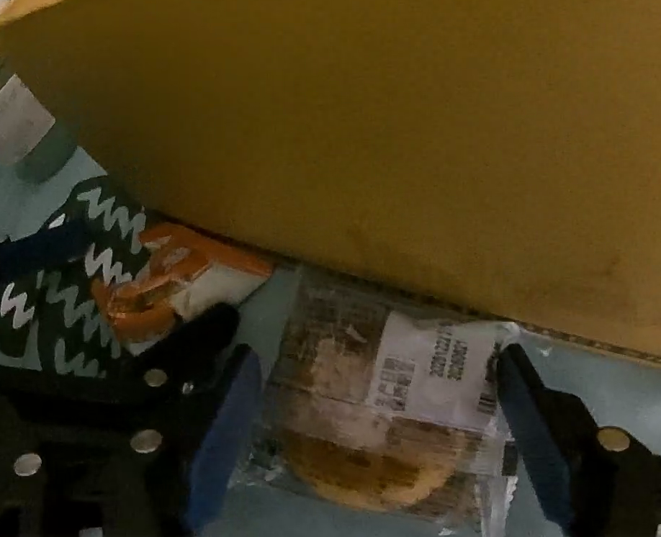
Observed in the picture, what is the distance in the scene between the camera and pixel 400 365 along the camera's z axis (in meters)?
0.128

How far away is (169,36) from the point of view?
0.064 meters

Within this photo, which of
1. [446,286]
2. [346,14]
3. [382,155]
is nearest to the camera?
[346,14]

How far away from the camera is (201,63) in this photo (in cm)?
6.8

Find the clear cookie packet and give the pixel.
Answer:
(380,417)

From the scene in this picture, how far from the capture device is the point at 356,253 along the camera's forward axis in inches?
4.76

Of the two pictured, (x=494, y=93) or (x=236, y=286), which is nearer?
(x=494, y=93)

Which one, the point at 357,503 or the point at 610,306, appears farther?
the point at 357,503

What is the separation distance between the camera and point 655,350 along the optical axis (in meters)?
0.096

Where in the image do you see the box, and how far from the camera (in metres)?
(458, 145), 0.060 metres

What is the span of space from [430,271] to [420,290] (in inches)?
0.73

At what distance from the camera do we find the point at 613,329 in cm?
9.5

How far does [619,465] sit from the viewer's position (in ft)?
0.205

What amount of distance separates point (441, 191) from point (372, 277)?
61 mm

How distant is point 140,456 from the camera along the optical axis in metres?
0.074

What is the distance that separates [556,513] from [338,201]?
7.9 cm

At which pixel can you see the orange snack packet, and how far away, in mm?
(171, 281), 151 mm

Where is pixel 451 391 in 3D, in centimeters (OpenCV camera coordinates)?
(3.4, 3.6, 12.2)

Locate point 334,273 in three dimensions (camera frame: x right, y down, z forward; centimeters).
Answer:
(0.1, 0.2, 14.8)

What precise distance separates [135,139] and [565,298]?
119mm
